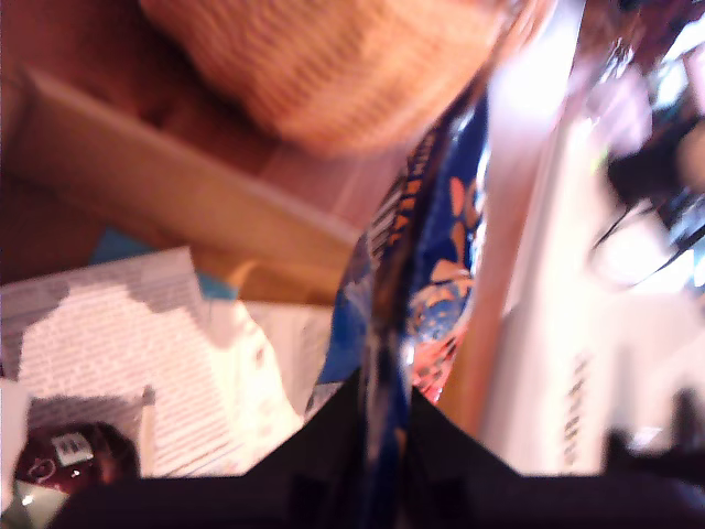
Measured from the camera, the blue bag seen at (440, 276) is 0.097 m away.
distance from the blue bag seen at (440, 276) to pixel (21, 132) is roughly 0.167 m
The estimated depth of pixel (173, 120) from the camera is 0.220 m.
From the lens, pixel (21, 132) is about 0.179 m away.
The estimated depth of pixel (306, 228) from the camera is 0.265 m.
